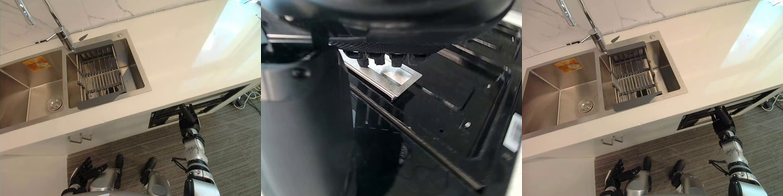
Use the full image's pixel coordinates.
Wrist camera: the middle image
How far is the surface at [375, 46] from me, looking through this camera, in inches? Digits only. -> 2.5
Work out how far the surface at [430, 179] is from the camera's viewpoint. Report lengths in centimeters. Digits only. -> 11.5
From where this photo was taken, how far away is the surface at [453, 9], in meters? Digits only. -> 0.043
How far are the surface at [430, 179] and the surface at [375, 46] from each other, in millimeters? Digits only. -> 108
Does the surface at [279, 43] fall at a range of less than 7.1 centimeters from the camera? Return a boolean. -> True
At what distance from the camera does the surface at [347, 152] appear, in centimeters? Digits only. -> 6.4
